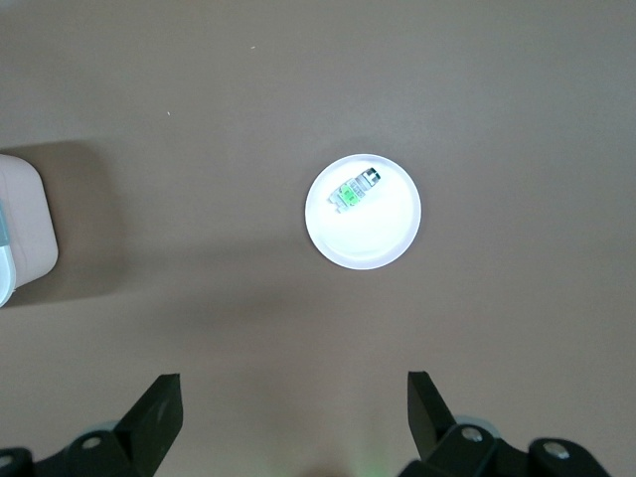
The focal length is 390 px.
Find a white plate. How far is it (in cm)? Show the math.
Position in the image: (365, 238)
Edge pixels: (305, 211), (420, 211)
Apparent size = 420 − 305 = 115 px
Real size ≈ 18.5 cm
Distance from the camera = focal length × real size ÷ apparent size = 390 × 18.5 ÷ 115 = 62.7 cm
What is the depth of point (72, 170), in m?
0.61
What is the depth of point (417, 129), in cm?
60.7
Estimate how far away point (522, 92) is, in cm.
59.9
